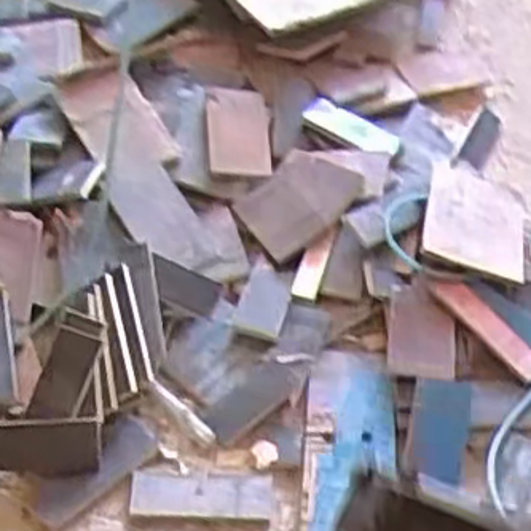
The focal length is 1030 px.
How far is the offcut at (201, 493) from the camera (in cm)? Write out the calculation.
Opposite edges: (129, 493), (274, 497)
Physical size ≈ 18.7 cm
Apparent size = √((274 - 129)² + (497 - 493)²) = 145 px
Depth = focal length × physical size / apparent size = 1030 × 18.7 / 145 = 132.8 cm
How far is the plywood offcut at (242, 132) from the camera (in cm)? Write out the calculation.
Opposite edges: (238, 89), (238, 176)
Physical size ≈ 13.8 cm
Apparent size = 176 - 89 = 87 px
Depth = focal length × physical size / apparent size = 1030 × 13.8 / 87 = 163.4 cm
